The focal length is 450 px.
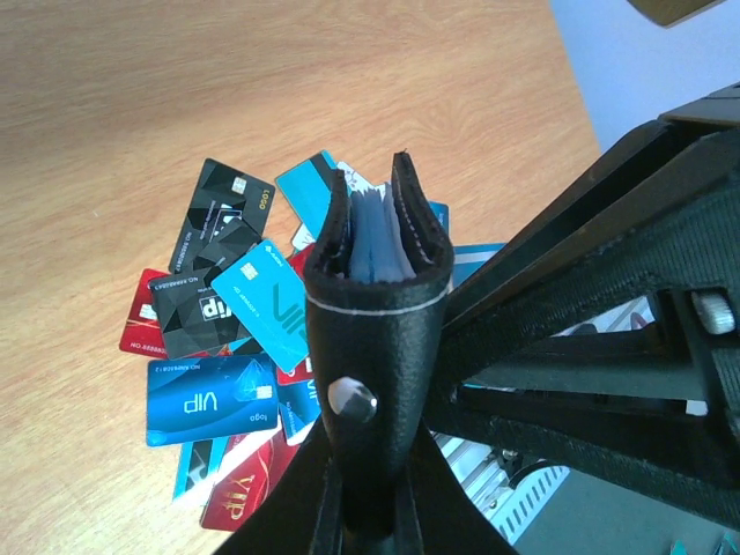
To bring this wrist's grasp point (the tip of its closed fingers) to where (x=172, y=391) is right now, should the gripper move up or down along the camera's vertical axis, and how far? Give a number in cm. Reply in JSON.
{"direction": "down", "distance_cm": 4.2}

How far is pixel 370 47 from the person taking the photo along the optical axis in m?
0.398

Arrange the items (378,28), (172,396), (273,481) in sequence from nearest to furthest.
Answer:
1. (172,396)
2. (273,481)
3. (378,28)

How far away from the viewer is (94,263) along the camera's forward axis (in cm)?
27.4

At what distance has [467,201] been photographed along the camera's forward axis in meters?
0.444

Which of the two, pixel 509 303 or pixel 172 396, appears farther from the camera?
pixel 172 396

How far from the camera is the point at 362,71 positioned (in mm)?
391

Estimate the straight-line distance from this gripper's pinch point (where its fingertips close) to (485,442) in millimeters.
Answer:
24

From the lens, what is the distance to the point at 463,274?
43.0cm

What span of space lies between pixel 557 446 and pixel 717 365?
0.031 meters

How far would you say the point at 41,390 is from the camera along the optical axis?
25.5 centimetres

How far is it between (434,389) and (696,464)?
47 millimetres

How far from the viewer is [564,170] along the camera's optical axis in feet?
1.746

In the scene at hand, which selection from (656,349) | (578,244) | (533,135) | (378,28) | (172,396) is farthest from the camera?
(533,135)

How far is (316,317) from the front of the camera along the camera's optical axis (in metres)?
0.061

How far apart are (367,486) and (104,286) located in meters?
0.260

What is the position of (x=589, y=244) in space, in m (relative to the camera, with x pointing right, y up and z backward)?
(0.035, 0.005, -0.071)

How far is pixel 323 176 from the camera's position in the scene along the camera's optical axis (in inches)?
14.16

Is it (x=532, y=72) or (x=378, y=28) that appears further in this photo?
(x=532, y=72)

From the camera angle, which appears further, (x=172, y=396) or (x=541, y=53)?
(x=541, y=53)

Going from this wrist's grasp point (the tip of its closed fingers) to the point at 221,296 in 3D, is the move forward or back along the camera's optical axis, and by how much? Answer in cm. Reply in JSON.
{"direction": "forward", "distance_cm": 21.3}

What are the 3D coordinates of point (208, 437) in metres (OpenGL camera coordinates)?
(-0.104, -0.108, -0.298)

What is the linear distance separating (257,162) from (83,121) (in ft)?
0.363

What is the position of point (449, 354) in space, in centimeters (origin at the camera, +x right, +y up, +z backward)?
(1.7, -1.6, -9.1)

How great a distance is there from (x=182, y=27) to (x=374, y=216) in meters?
0.308

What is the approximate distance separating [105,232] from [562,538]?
1.668 ft

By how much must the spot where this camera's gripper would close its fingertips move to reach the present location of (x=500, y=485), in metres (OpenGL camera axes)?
(0.126, -0.165, -0.329)
